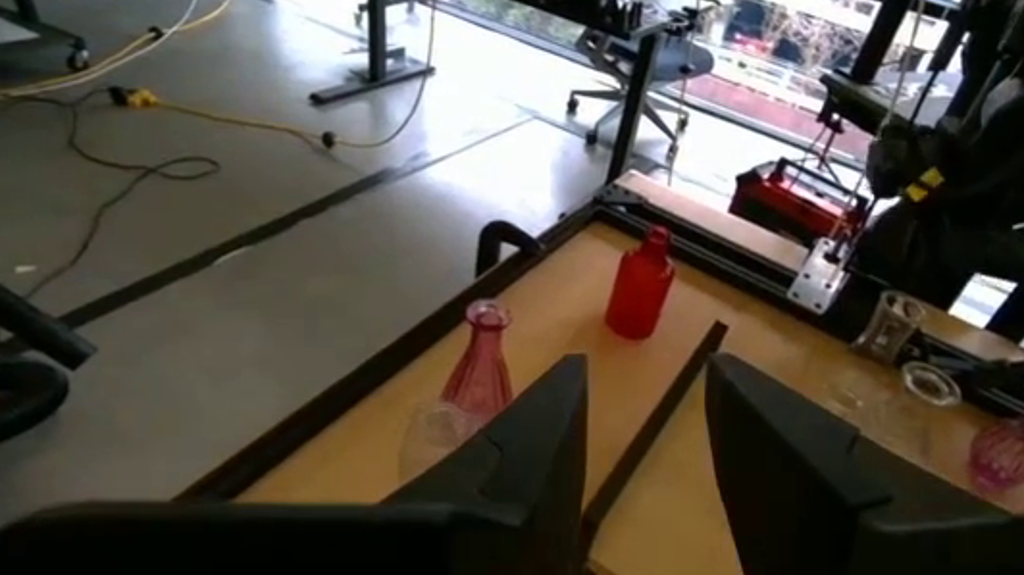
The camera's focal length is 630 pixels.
the red vase at <647, 272> maximum length = 13 cm
width of the red vase at <647, 272> = 5 cm
3D dist the pink bottle vase at <1011, 445> to the red vase at <647, 272> = 40 cm
the pink bottle vase at <1011, 445> camera distance = 61 cm
the red vase at <647, 272> z distance from camera = 66 cm
